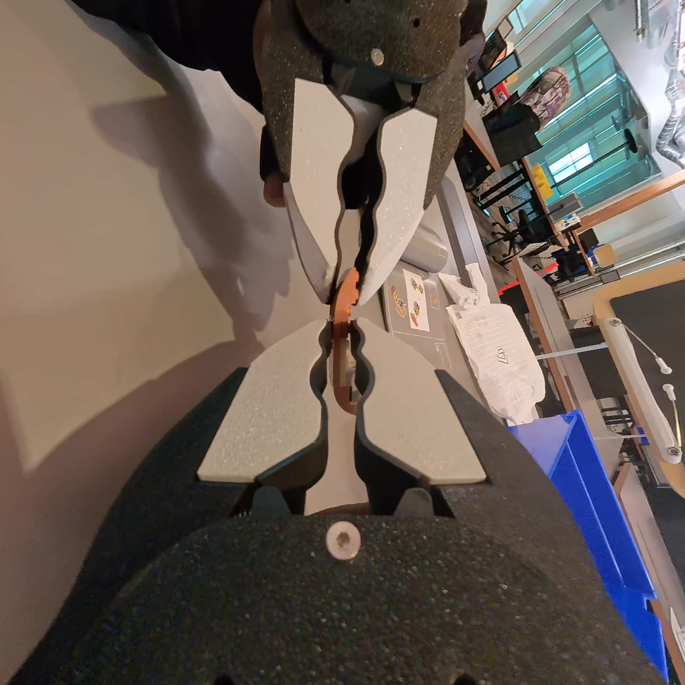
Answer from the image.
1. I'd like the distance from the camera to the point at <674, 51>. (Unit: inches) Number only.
159.9
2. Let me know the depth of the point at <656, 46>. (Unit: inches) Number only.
170.7
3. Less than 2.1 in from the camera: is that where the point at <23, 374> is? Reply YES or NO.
NO
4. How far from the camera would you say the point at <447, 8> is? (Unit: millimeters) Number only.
124
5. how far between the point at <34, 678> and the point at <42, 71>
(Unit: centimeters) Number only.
26.6
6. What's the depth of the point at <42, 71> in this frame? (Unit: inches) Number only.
6.4
